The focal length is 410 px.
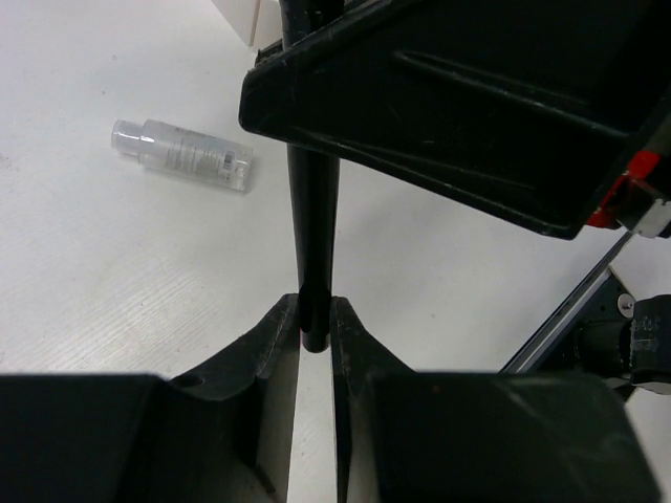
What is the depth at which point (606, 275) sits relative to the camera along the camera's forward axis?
502 mm

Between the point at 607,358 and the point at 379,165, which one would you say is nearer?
the point at 379,165

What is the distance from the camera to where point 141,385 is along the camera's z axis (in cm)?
3.3

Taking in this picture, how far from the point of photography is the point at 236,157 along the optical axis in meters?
0.36

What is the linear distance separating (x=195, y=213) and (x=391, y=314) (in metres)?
0.21

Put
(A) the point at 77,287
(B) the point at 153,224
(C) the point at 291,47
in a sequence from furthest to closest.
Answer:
1. (B) the point at 153,224
2. (A) the point at 77,287
3. (C) the point at 291,47

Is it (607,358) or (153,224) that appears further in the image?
(607,358)

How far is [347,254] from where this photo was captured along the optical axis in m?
0.41

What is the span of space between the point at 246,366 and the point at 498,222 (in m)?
0.45

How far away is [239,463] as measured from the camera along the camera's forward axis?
6.1cm

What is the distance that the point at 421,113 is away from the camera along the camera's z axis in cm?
8.7

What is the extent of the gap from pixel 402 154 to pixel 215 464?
0.07 metres

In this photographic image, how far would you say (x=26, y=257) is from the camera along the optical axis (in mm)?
325

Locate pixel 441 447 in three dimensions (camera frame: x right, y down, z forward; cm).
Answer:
(0.8, 1.4, 3.0)

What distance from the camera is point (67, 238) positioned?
0.34m

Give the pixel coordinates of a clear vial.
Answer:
(180, 153)

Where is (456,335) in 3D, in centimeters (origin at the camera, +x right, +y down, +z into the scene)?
(13.1, 8.1, 42.7)

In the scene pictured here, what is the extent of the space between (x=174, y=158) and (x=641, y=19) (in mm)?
335
